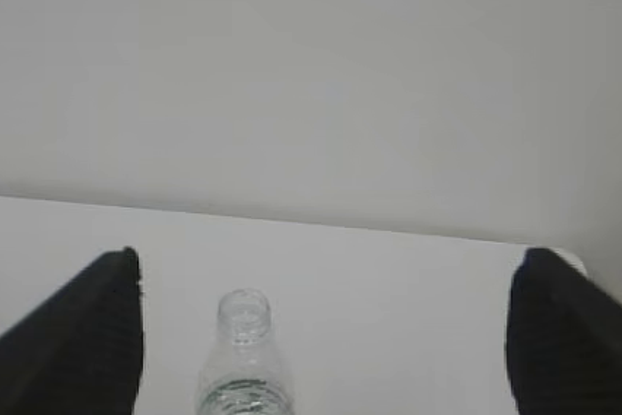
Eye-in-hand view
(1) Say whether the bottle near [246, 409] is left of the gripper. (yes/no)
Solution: Yes.
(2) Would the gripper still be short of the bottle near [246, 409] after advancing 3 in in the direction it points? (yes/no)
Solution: Yes.
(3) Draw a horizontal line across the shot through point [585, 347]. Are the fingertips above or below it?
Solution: Above.
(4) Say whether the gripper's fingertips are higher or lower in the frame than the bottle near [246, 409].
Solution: Higher.
